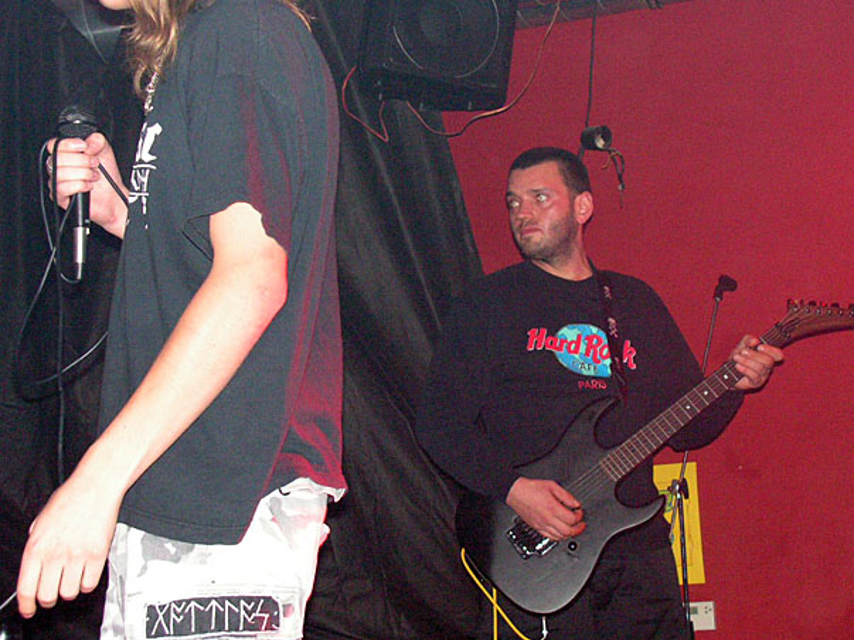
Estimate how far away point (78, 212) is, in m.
2.004
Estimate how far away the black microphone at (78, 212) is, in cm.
203.0
